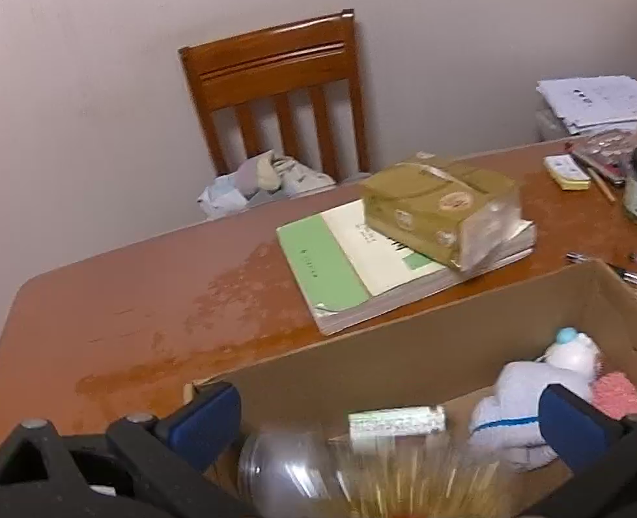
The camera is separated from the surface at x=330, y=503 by 27.5 cm.
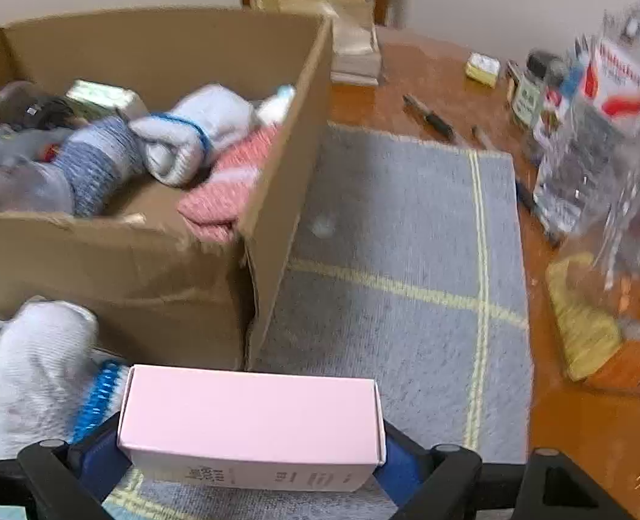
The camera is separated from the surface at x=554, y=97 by 33.1 cm.
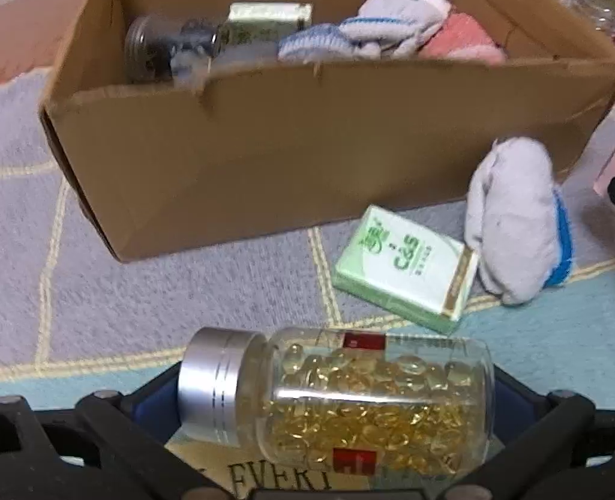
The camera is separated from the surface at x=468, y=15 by 32.8 cm.
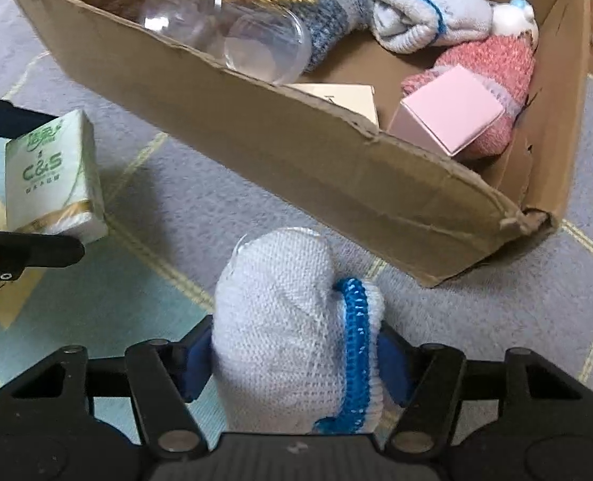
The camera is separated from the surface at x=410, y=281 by 20.9 cm.
